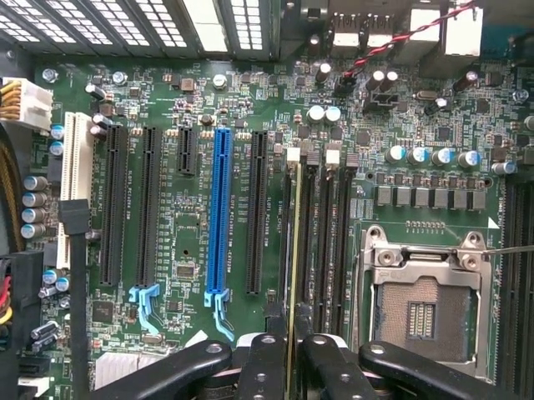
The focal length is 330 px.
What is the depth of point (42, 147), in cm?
19.2
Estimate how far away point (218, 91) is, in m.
0.190
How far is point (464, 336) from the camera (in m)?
0.182
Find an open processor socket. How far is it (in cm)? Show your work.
Position in the image: (420, 307)
Opposite edges: (359, 298), (489, 305)
Apparent span = √((489 - 359)² + (305 - 298)²) = 130 px
True span ≈ 7.3 cm
Depth = focal length × true span / apparent span = 330 × 7.3 / 130 = 18.5 cm
